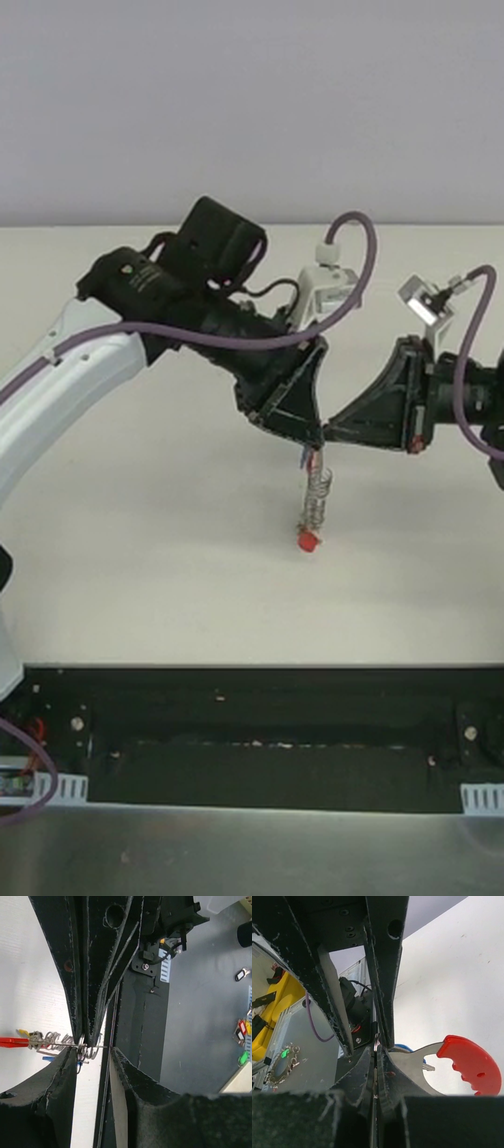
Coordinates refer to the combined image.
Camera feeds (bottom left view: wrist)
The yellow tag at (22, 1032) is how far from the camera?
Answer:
roughly 35.2 cm
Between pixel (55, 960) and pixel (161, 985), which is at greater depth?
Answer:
pixel (161, 985)
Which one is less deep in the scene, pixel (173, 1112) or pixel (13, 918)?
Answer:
pixel (173, 1112)
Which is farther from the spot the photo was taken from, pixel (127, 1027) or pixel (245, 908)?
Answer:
pixel (245, 908)
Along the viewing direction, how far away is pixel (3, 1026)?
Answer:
roughly 33.7 cm
